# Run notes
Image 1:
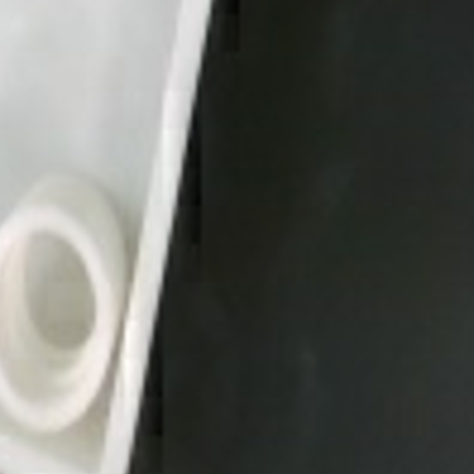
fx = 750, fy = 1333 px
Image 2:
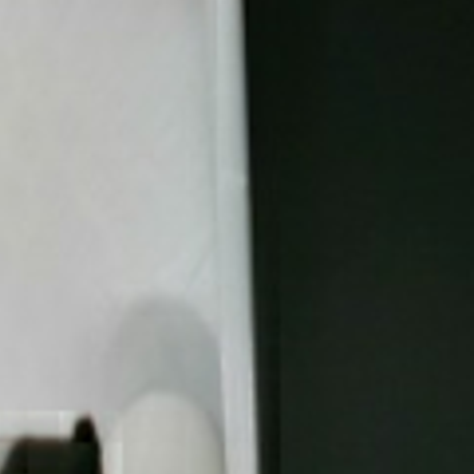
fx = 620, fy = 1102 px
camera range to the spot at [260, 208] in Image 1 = 21.6 cm
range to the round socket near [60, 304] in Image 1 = 21.1 cm
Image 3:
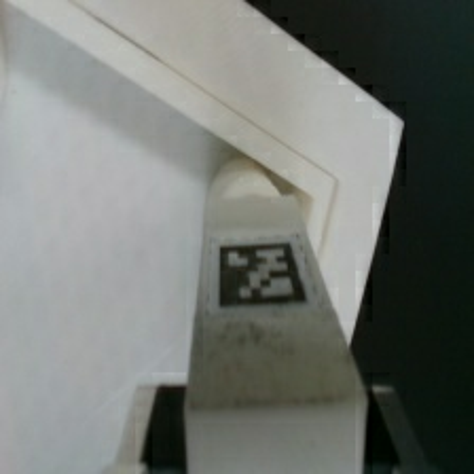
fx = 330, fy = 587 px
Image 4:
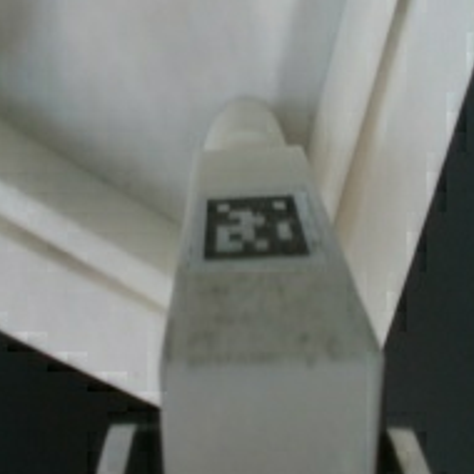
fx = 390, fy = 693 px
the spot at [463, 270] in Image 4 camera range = 15.9 cm
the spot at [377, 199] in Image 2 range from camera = 16.3 cm
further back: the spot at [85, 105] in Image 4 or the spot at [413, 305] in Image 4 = the spot at [413, 305] in Image 4
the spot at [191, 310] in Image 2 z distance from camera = 17.0 cm
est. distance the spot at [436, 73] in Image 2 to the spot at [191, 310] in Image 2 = 7.3 cm
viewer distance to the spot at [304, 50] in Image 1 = 21.0 cm
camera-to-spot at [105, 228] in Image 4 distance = 12.9 cm
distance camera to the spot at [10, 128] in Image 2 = 15.8 cm
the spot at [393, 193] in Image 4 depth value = 12.2 cm
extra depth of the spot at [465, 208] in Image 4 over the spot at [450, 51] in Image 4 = 4.1 cm
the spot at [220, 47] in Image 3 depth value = 11.6 cm
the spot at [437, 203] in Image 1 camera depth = 21.7 cm
